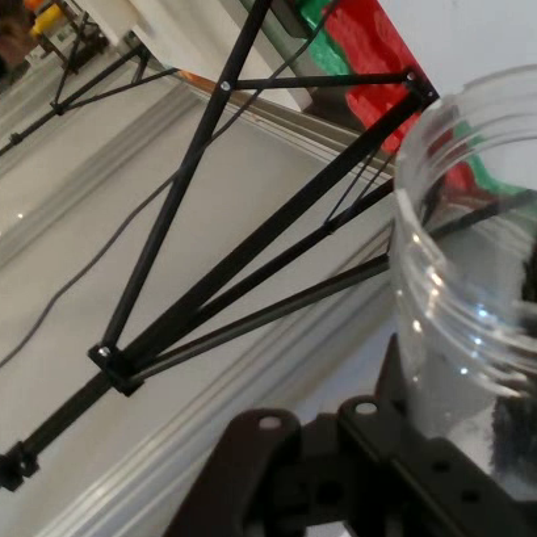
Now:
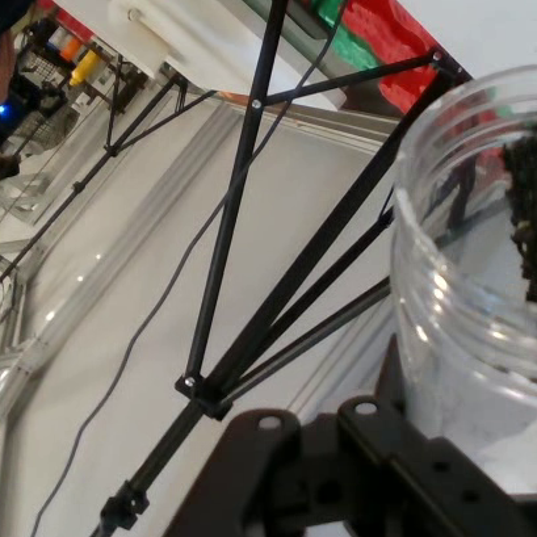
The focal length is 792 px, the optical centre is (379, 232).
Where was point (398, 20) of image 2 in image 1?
[379, 34]
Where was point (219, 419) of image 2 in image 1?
[127, 395]
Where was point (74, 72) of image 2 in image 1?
[34, 23]
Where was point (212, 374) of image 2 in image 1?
[128, 348]
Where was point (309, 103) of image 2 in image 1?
[274, 98]
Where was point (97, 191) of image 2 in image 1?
[34, 147]
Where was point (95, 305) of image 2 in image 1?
[10, 262]
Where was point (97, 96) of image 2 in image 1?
[53, 52]
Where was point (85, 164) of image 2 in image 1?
[26, 118]
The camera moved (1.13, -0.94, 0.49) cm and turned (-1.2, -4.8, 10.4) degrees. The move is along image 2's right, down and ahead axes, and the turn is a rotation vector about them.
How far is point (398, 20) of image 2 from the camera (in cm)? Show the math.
Match in image 1: (379, 34)
Lens distortion: small
Corrected for the turn = (379, 34) rotated by (1.2, 4.8, -10.4) degrees = (408, 13)
Disparity in x = 408 − 398 = 10 px
Pixels from centre = 408 − 379 = 29 px
Depth = (focal length × move right − pixels from centre × move ahead) / disparity = (792 × 1.13 − 29 × 0.49) / 10 = (894.96 − 14.21) / 10 = 880.75 / 10 = 88.1 cm
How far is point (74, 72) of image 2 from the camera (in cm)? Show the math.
Match in image 1: (34, 23)
Lens distortion: small
Corrected for the turn = (34, 23) rotated by (1.2, 4.8, -10.4) degrees = (76, 71)
Disparity in x = 76 − 74 = 2 px, too small to triangulate
Depth ≈ 405.4 cm
